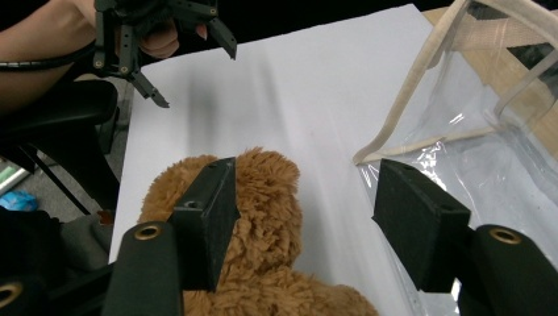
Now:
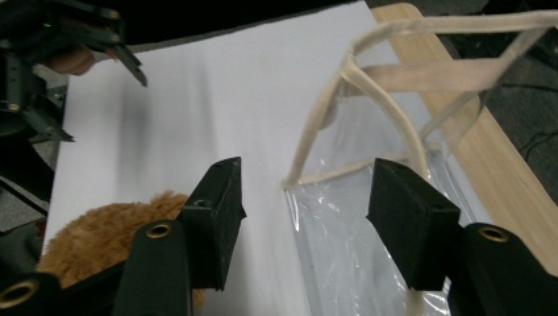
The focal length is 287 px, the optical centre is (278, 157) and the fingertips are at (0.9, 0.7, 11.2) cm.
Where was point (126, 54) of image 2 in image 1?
[219, 24]
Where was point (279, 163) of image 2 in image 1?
[348, 142]
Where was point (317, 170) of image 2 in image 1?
[399, 143]
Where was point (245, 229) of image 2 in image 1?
[320, 204]
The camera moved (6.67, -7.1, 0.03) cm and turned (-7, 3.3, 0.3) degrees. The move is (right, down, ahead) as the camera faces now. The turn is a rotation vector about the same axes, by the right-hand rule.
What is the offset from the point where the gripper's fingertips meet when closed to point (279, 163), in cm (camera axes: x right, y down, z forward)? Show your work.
Match in image 1: (348, 142)
Lens distortion: small
With the camera's turn undone = (348, 142) rotated by (7, -3.3, -0.3) degrees = (331, 107)
Disparity in y = 107 - 163 = -56 px
Pixels from centre = 107 - 157 = -50 px
Depth = (focal length * move down - pixels from centre * move ahead) / disparity = (287 * (-7.1) - (-50) * 0.03) / (-56) = (-2037.7 - (-1.5)) / (-56) = -2036.2 / (-56) = 36.4 cm
Right of the camera = (x - centre x) * depth / focal length = (279 - 278) * 36.4 / 287 = 0.1 cm
Down from the camera = (y - centre y) * depth / focal length = (163 - 157) * 36.4 / 287 = 0.8 cm
Offset = (right, down, depth) - fingertips = (0.1, 0.8, 36.4) - (0.9, 0.7, 11.2) = (-0.8, 0.1, 25.2) cm
Would the fingertips close on that exact spot? no
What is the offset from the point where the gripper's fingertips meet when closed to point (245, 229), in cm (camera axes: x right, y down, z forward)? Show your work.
Match in image 1: (320, 204)
Lens distortion: small
With the camera's turn undone = (320, 204) rotated by (7, -3.3, -0.3) degrees = (303, 168)
Disparity in y = 168 - 229 = -61 px
Pixels from centre = 168 - 157 = 11 px
Depth = (focal length * move down - pixels from centre * move ahead) / disparity = (287 * (-7.1) - 11 * 0.03) / (-61) = (-2037.7 - 0.33) / (-61) = -2038.03 / (-61) = 33.4 cm
Right of the camera = (x - centre x) * depth / focal length = (245 - 278) * 33.4 / 287 = -3.8 cm
Down from the camera = (y - centre y) * depth / focal length = (229 - 157) * 33.4 / 287 = 8.4 cm
Offset = (right, down, depth) - fingertips = (-3.8, 8.4, 33.4) - (0.9, 0.7, 11.2) = (-4.7, 7.7, 22.2) cm
Would the fingertips close on that exact spot? no
